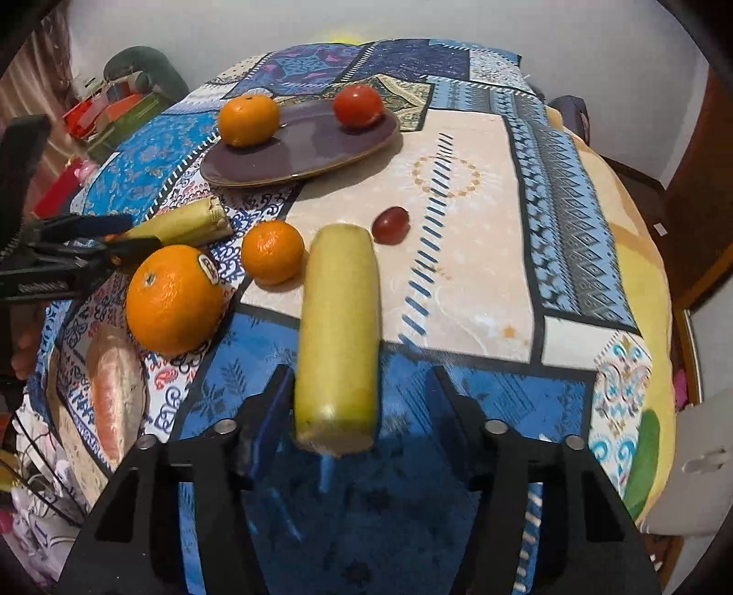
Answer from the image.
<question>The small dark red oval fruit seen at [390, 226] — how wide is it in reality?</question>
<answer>Approx. 2.3 cm.</answer>
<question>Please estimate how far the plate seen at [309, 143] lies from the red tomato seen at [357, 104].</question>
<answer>Approx. 6.0 cm.</answer>
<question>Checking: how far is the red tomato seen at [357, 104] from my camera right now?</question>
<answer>Approx. 21.5 cm.</answer>
